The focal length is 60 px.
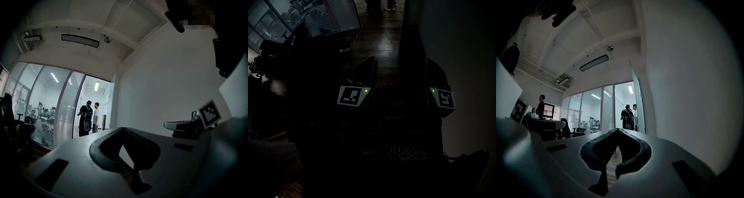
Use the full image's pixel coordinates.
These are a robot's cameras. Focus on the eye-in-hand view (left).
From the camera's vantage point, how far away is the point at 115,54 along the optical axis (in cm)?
221.7

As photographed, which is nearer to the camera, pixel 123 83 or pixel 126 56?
pixel 123 83

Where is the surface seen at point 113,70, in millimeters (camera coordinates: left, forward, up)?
(381, 2077, 1096)

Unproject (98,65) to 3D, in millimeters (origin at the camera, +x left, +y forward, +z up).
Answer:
(898, 1793, 1206)

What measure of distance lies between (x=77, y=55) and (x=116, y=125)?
106.26 inches

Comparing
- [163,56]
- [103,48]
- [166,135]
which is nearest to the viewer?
[166,135]

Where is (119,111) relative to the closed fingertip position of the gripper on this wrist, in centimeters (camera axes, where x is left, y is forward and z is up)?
(13.7, 149.7, -30.4)

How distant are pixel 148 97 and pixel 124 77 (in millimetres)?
1215

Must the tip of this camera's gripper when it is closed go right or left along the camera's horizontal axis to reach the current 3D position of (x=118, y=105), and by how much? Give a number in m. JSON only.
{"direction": "left", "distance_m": 0.157}

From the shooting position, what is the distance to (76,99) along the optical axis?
1292 mm

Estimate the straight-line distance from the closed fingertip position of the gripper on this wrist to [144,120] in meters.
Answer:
0.818

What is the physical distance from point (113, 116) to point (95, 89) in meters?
2.756

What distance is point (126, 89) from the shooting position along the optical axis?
1.546 metres

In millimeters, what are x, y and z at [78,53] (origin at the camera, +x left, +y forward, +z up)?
(1604, 1460, 1626)

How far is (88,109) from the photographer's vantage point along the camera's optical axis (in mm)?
2007

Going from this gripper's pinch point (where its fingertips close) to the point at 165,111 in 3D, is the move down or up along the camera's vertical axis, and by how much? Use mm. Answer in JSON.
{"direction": "down", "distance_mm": 90}

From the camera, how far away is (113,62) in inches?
84.78

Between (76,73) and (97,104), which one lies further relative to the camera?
(97,104)

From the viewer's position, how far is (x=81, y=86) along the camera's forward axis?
1.424m

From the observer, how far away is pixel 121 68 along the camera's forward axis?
91.38 inches

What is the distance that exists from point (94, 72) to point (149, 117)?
6.413 feet

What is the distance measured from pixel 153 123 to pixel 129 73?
1.435 meters

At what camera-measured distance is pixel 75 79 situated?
135.3 cm

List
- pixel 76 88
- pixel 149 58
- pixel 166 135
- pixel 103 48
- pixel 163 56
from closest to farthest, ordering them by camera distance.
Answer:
pixel 166 135, pixel 163 56, pixel 149 58, pixel 76 88, pixel 103 48

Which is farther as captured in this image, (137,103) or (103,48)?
(103,48)

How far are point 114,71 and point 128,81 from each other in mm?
959

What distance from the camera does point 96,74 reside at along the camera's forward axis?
168.9 centimetres
